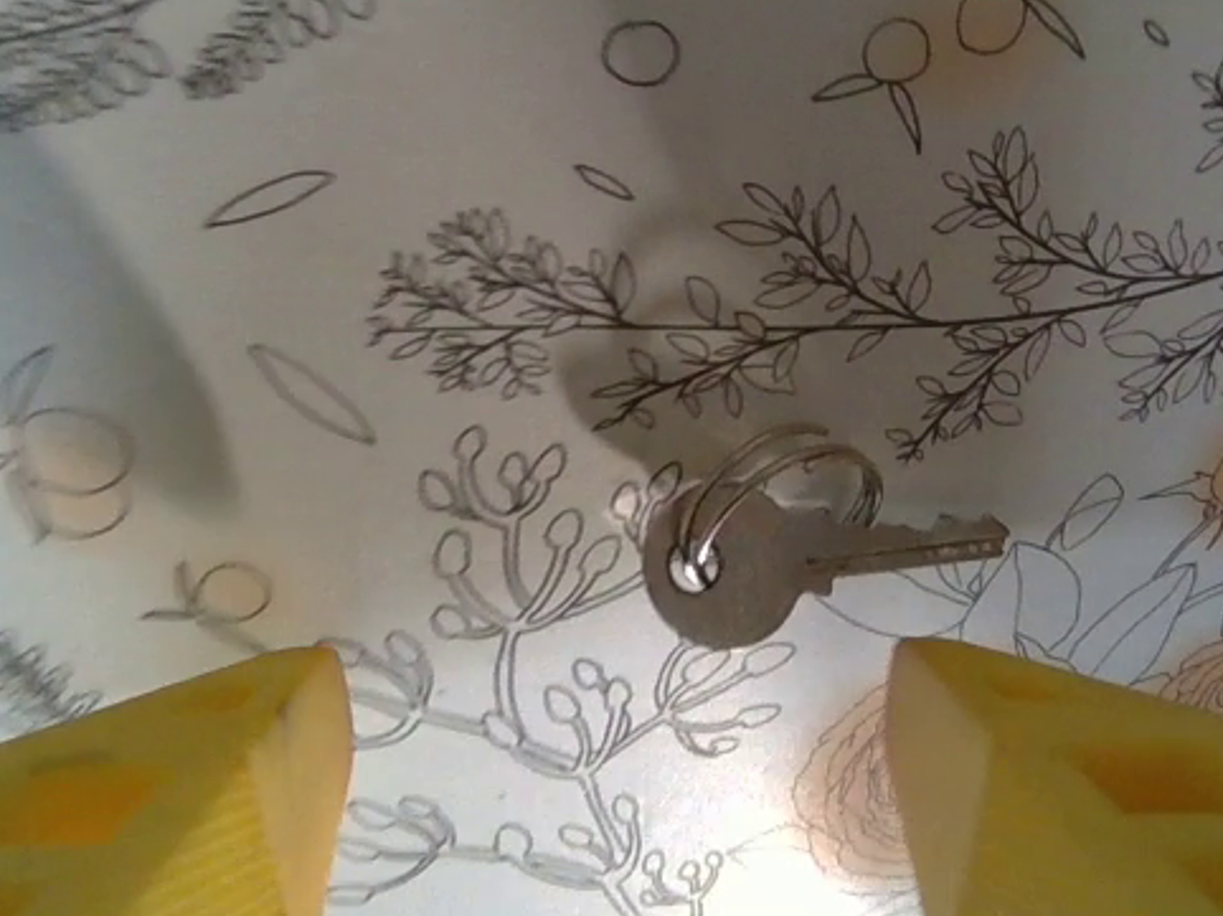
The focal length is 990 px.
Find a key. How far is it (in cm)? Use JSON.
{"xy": [772, 556], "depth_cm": 9.7}
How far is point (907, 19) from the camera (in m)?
0.09
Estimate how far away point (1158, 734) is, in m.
0.07
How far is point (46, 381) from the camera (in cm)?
8.4
